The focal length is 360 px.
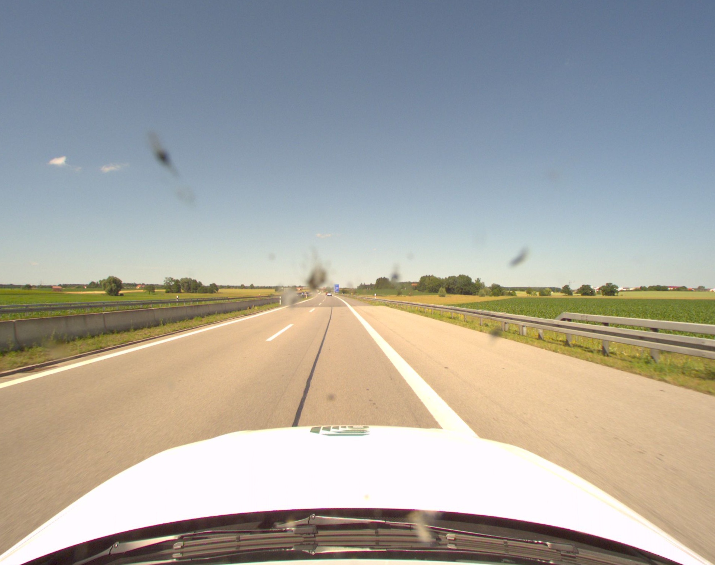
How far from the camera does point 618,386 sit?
5.88 m

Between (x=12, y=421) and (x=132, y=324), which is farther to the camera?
(x=132, y=324)

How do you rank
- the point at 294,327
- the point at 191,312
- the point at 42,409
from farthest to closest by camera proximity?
the point at 191,312 > the point at 294,327 > the point at 42,409

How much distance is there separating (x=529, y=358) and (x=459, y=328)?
256 inches

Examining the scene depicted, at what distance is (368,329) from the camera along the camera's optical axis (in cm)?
1498

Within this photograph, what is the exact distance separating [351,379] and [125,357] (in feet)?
20.7

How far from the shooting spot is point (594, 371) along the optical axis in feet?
22.9

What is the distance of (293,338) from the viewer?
481 inches

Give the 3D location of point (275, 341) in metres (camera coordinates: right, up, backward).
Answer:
(-2.71, -1.91, -11.57)

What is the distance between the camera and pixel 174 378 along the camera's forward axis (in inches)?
254

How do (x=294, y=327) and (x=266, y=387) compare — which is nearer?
(x=266, y=387)

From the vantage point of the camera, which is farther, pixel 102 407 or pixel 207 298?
pixel 207 298

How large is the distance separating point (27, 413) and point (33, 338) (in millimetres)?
6532

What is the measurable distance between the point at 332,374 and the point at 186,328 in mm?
12082

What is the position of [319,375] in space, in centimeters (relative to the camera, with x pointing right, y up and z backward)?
(-72, -171, -659)

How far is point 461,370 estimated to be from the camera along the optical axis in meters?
7.01

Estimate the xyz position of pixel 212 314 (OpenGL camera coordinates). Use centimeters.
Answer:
(-934, -208, -2249)

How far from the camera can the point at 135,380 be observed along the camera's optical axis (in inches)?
249

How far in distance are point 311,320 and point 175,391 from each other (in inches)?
592

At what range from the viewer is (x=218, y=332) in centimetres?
1462

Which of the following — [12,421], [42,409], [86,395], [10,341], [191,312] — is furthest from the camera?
[191,312]

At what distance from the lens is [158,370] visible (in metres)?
7.24

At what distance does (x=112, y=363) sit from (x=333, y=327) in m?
9.04
